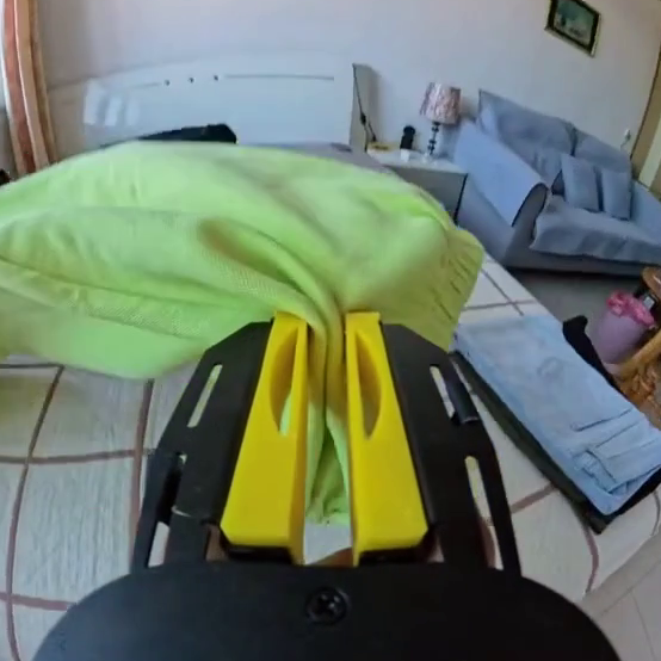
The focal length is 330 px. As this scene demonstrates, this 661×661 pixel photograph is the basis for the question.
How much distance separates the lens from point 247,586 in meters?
0.044

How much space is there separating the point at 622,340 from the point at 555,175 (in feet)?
4.018

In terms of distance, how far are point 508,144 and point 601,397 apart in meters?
1.839

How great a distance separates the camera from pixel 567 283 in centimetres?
170.9

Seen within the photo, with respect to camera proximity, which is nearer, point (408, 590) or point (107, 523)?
point (408, 590)

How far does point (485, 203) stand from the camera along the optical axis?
1.582 metres

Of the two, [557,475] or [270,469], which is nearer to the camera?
[270,469]

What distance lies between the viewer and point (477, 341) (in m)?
0.468

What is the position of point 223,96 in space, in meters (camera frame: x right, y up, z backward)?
(-0.561, 1.240, -1.477)

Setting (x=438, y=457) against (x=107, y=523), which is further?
(x=107, y=523)

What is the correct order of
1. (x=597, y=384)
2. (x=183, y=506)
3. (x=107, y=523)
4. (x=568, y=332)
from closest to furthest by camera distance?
(x=183, y=506) < (x=107, y=523) < (x=597, y=384) < (x=568, y=332)

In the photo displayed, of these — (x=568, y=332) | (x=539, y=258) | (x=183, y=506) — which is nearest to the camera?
(x=183, y=506)

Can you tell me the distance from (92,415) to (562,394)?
2.090 ft

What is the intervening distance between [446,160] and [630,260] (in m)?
1.389

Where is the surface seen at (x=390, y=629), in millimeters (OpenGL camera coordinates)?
(9, -46, -38)

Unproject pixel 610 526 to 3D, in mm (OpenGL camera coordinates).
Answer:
(343, -232, -273)

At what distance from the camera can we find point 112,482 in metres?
0.296

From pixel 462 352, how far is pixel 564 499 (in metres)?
0.252

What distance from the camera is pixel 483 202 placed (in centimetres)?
159.0

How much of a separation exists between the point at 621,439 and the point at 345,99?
191.8 centimetres

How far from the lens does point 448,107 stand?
1.565 metres

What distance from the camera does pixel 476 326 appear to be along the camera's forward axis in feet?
1.654

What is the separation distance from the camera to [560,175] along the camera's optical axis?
5.777 feet
